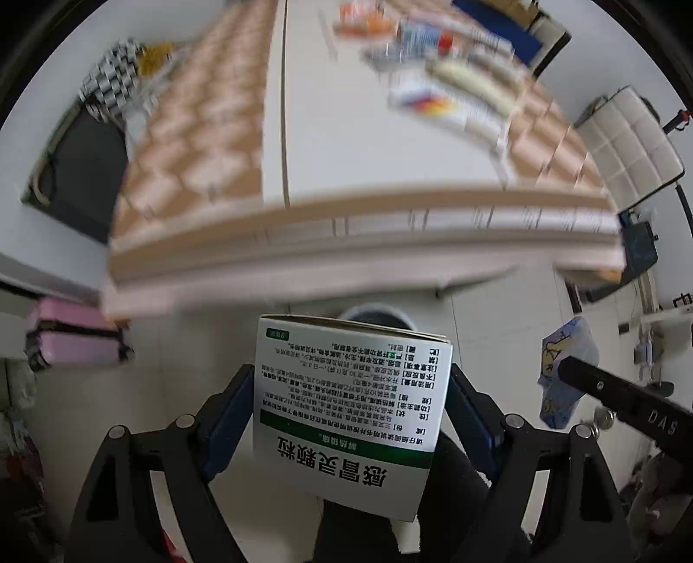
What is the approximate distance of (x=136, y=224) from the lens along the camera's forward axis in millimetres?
247

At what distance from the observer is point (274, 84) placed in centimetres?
28.9

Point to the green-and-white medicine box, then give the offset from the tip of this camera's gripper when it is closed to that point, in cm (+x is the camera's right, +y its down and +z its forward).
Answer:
(351, 412), offset (0.1, 0.7, -4.3)

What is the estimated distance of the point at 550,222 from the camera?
0.245m

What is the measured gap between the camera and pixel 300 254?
0.241 meters

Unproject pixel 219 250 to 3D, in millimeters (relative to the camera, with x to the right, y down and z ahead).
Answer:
(-129, -42, 240)

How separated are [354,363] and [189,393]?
1056 millimetres

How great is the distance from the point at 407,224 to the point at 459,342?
795 millimetres

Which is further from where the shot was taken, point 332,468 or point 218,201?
point 218,201

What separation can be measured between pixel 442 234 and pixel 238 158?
238 mm

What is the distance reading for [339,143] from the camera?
0.858ft

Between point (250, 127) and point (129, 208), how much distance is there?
0.638 feet

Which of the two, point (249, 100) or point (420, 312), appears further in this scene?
point (420, 312)

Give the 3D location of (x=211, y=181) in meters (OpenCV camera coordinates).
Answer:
(-0.156, -0.127, 0.255)

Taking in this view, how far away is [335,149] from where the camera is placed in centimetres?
26.0

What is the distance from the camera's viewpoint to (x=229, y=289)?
0.788ft

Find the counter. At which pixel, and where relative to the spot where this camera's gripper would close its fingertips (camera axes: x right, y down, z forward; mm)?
(368, 130), offset (22, -222, 135)

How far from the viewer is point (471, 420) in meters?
0.079

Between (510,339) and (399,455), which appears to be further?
(510,339)
